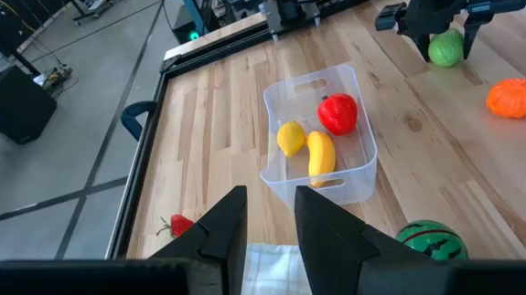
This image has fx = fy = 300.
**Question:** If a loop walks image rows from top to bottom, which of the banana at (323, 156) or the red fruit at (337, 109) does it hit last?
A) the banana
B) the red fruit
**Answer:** A

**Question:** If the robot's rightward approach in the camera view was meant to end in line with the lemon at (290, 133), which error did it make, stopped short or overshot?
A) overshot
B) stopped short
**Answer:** B

